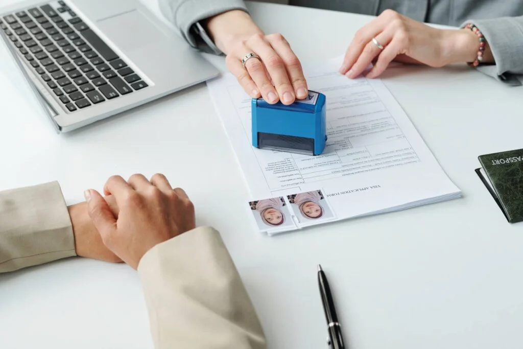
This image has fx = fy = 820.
the blue self-inking stamp at (290, 125) maximum length: 7.7 cm
range to the blue self-inking stamp at (290, 125): 85.6 cm
point-to-point distance the blue self-inking stamp at (290, 125)–the laptop key at (99, 44): 28.1 cm
